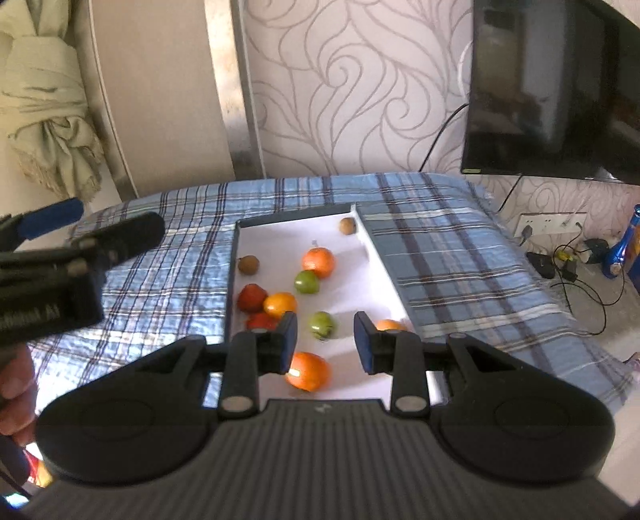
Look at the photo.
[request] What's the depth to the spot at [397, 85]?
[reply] I'd say 55.5 cm.
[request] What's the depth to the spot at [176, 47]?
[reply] I'd say 43.6 cm.
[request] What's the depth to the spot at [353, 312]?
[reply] I'd say 31.2 cm.
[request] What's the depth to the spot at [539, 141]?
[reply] I'd say 53.3 cm.
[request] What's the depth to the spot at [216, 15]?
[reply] I'd say 39.8 cm.
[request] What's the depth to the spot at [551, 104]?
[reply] I'd say 47.0 cm.
